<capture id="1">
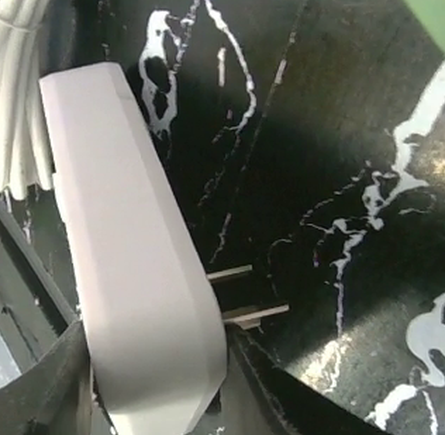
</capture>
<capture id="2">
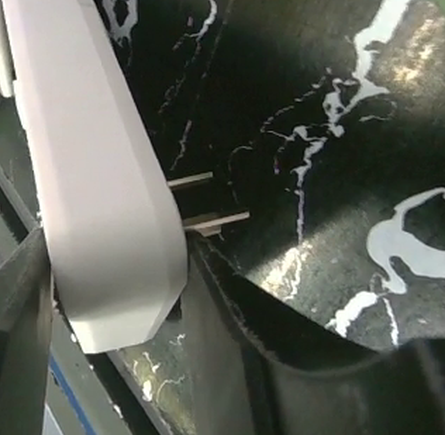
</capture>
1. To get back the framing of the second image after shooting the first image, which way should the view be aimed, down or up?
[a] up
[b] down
b
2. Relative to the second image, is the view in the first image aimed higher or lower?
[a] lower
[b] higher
b
